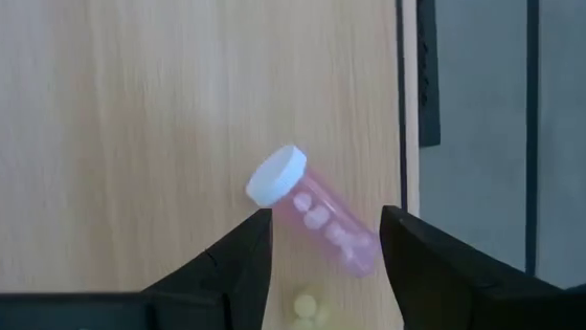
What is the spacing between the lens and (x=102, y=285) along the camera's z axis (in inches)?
5.13

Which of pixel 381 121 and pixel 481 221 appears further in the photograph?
pixel 481 221

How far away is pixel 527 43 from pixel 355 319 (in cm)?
165.3

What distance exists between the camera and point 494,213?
4.596ft

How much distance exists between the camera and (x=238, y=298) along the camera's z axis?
0.071m

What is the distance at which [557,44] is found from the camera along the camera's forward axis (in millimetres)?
1455

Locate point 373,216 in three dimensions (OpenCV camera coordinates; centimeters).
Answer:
(4.0, 2.6, 16.9)

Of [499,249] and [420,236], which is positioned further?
[499,249]

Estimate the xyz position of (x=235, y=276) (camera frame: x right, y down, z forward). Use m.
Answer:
(-0.012, 0.023, 0.069)

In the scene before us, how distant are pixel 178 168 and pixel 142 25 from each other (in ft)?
0.180

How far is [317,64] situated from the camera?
151 mm

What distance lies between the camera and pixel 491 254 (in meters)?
1.417

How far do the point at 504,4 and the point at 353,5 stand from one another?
1.542 metres

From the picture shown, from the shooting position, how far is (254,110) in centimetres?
14.4

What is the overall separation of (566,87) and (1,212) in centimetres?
194.9

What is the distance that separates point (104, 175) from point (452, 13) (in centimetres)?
142.0

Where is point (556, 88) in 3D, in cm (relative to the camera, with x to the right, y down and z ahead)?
(115.9, -33.7, 147.4)

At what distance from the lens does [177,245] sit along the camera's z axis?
13.8cm

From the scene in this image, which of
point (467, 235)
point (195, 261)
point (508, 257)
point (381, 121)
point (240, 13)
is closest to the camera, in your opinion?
point (195, 261)

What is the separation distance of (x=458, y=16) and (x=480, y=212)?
77.1 cm

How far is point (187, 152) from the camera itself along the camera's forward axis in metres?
0.136

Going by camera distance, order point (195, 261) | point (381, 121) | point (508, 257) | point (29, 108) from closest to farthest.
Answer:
point (195, 261) < point (29, 108) < point (381, 121) < point (508, 257)

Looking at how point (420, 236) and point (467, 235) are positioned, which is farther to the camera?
point (467, 235)
